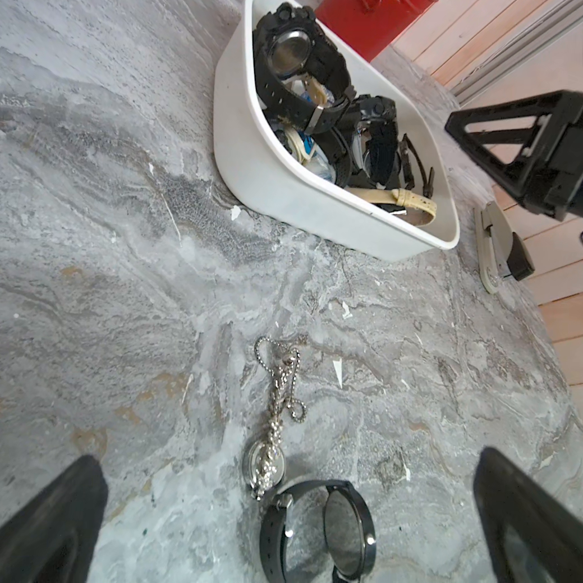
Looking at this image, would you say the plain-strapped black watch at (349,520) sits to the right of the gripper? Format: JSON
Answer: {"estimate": true}
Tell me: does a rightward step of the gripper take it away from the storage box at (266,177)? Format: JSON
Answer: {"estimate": true}
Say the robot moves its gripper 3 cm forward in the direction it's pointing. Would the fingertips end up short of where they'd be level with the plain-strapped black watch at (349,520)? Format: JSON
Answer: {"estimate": true}
